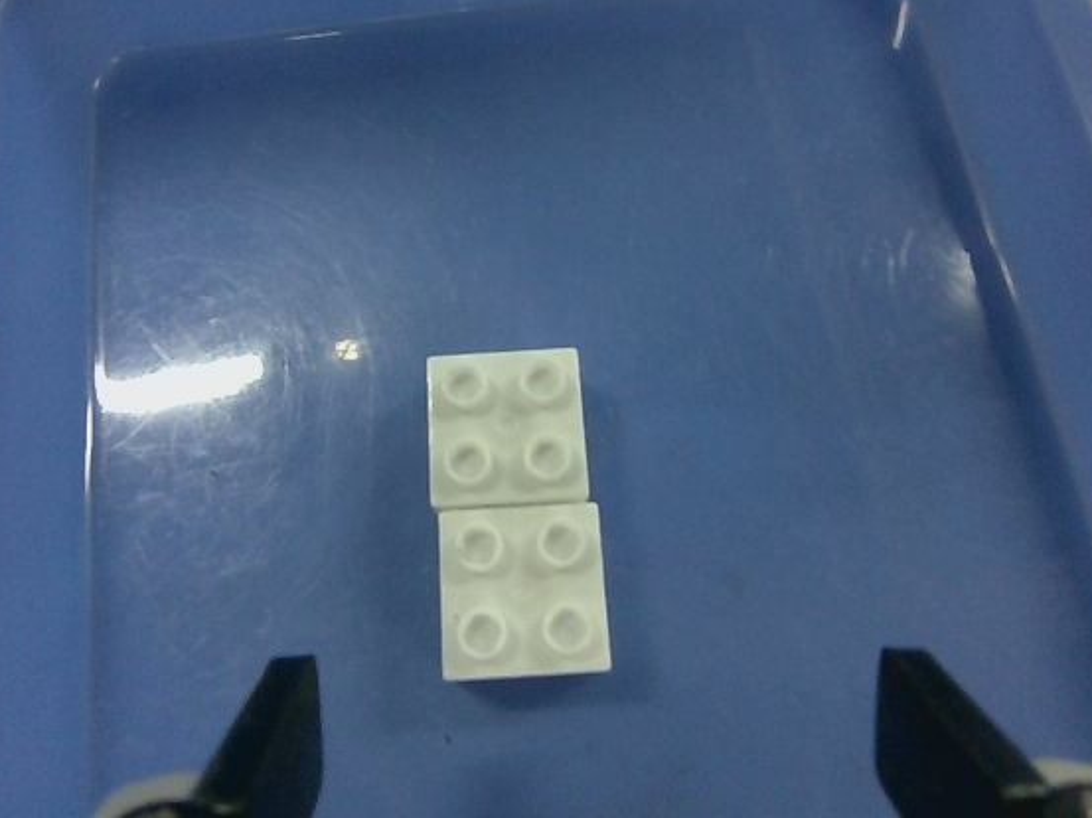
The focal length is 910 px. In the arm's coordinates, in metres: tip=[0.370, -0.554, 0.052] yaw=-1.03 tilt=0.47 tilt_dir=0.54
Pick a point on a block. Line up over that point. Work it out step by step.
Block: at (524, 570)
Spot straight below the gripper: (590, 682)
Offset right in the picture ≈ -0.013 m
Offset up in the picture ≈ 0.022 m
Picture right, in the arm's axes = (cos(yaw), sin(yaw)) = (cos(-1.03), sin(-1.03)) = (0.515, -0.857)
Picture up, in the arm's axes = (-sin(yaw), cos(yaw)) = (0.857, 0.515)
Move = offset right · picture right + offset up · picture up = -0.013 · (0.515, -0.857) + 0.022 · (0.857, 0.515) = (0.012, 0.022) m
Target = tip + move = (0.370, -0.554) + (0.012, 0.022) = (0.382, -0.532) m
Length of the move = √(0.012² + 0.022²) = 0.025 m
Lined up before moving (within 0.02 m)? 0.025 ≥ 0.02, so no
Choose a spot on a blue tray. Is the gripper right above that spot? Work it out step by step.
Blue tray: at (786, 145)
Spot straight below the gripper: (590, 682)
Offset right in the picture ≈ 0.057 m
Offset up in the picture ≈ 0.129 m
Picture right, in the arm's axes = (cos(yaw), sin(yaw)) = (cos(-1.03), sin(-1.03)) = (0.515, -0.857)
Picture up, in the arm's axes = (-sin(yaw), cos(yaw)) = (0.857, 0.515)
Move = offset right · picture right + offset up · picture up = 0.057 · (0.515, -0.857) + 0.129 · (0.857, 0.515) = (0.140, 0.018) m
Target = tip + move = (0.370, -0.554) + (0.140, 0.018) = (0.510, -0.536) m
Length of the move = √(0.140² + 0.018²) = 0.141 m
Lined up (within 0.02 m)? 0.141 ≥ 0.02, so no
